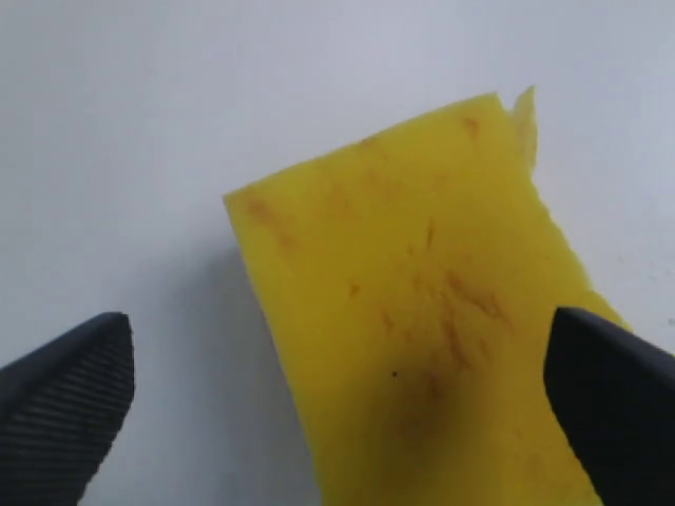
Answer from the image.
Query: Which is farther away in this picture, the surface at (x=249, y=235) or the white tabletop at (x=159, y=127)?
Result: white tabletop at (x=159, y=127)
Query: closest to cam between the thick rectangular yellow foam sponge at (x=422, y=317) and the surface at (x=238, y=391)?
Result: thick rectangular yellow foam sponge at (x=422, y=317)
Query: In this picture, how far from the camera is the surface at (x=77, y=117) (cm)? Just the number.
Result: 25.1
